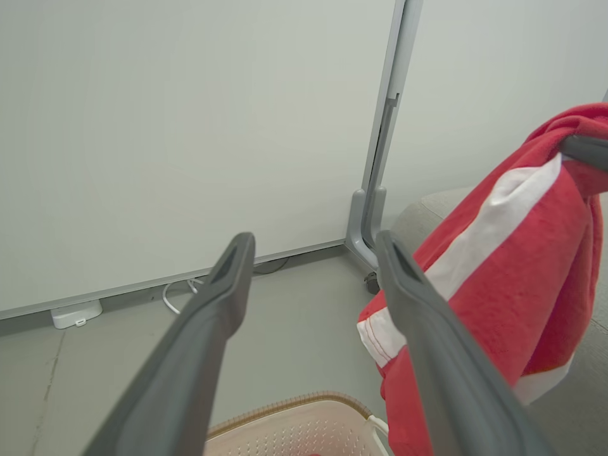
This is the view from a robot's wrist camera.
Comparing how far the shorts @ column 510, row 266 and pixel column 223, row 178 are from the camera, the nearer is the shorts @ column 510, row 266.
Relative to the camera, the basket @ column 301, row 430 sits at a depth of 44.9 centimetres.
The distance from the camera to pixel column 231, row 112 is 62.3 centimetres.
